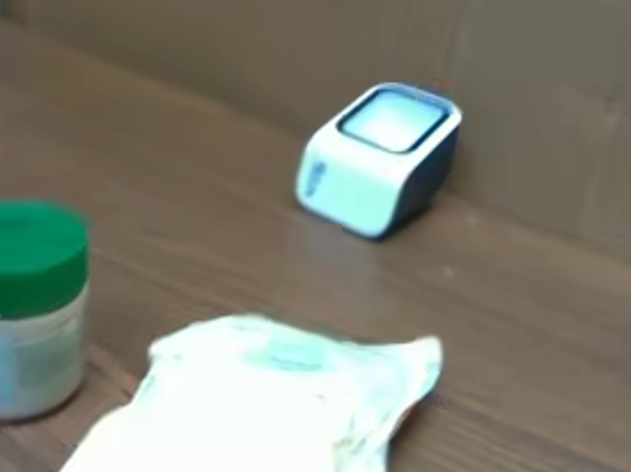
Q1. Would choosing the scanner be an error if the request was for whichever of the scanner and the pouch is further left in the image?
A1. yes

Q2. Which way does the scanner slide in the picture if it's pulled away from the pouch, left or right?
A2. right

Q3. If a depth cutoff kept only the closer of the scanner and the pouch, would the scanner be cut out?
A3. yes

Q4. A list sorted from nearest to farthest from the camera puts the scanner before the pouch. Is that order correct or wrong?
A4. wrong

Q5. Trimming the picture strip by strip from its bottom, does the scanner survive longer than the pouch?
A5. yes

